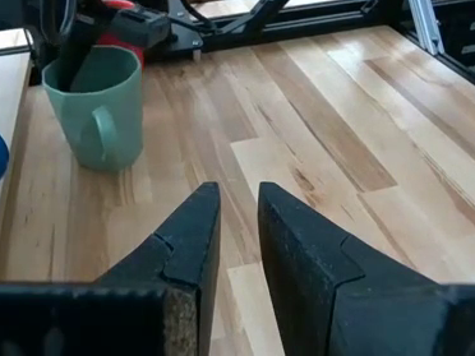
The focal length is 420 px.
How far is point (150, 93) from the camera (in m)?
0.52
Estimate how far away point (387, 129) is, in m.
0.44
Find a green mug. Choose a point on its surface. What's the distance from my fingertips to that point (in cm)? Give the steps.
Where the fingertips would meet: pixel (244, 202), depth ≈ 11.0 cm
Green mug: pixel (98, 109), depth ≈ 36.1 cm
Ahead = object depth - fingertip depth = 36.1 - 11.0 = 25.1 cm
Right of the fingertips ≈ -10.3 cm
Down from the fingertips ≈ -3.7 cm
Distance = √(ahead² + right² + down²) = √(25.1² + (-10.3)² + (-3.7)²) = 27.4 cm
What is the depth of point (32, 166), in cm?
42.0
